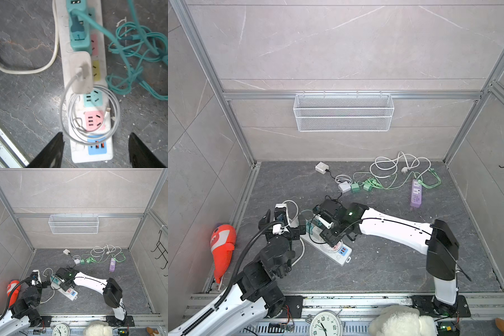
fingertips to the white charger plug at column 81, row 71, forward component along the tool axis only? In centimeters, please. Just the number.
4.0
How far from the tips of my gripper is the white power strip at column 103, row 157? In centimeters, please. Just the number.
12.0
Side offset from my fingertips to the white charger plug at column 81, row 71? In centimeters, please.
left by 1.6
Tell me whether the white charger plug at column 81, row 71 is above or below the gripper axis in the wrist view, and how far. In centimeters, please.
up by 4.8
